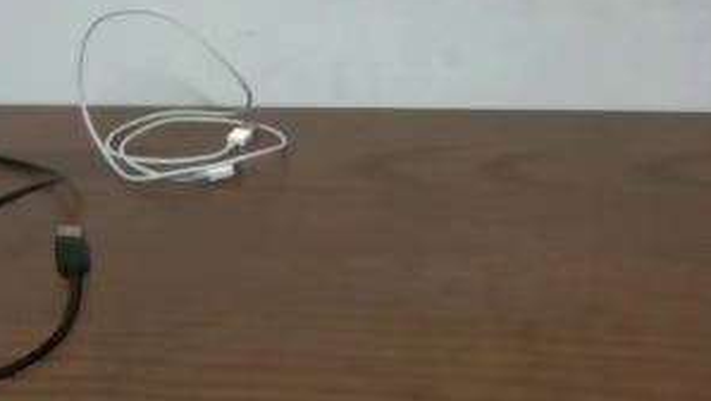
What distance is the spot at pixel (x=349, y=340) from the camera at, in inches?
14.9 in
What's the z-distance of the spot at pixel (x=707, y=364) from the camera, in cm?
34.4 cm
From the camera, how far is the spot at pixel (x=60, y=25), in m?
0.616 m
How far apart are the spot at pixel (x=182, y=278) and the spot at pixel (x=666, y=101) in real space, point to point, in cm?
39.5 cm
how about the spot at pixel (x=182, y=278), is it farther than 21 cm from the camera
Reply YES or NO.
YES
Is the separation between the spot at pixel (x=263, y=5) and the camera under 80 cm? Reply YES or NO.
YES
